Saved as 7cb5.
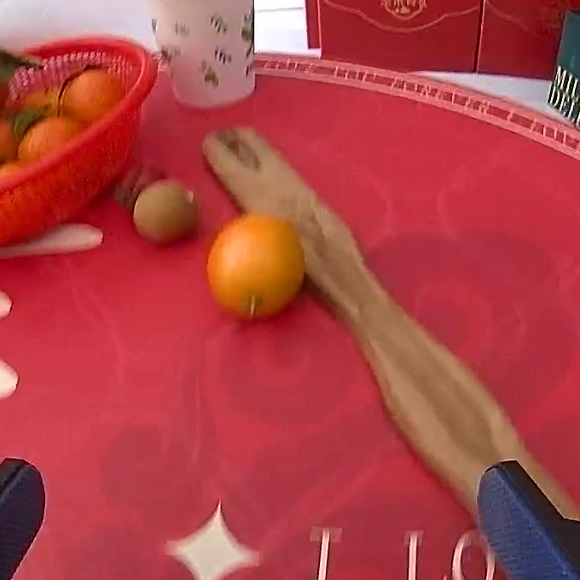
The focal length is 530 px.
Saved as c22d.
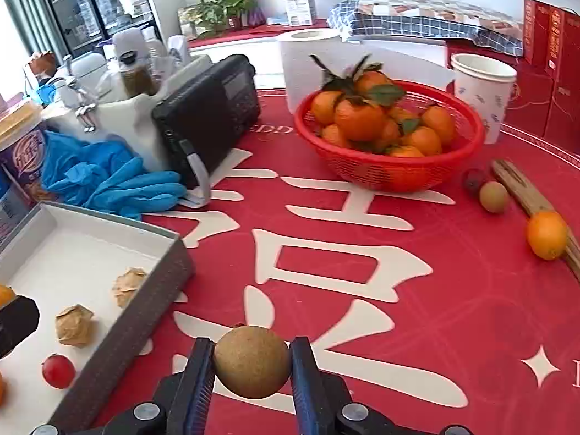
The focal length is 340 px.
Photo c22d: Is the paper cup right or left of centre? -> right
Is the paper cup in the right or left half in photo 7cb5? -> left
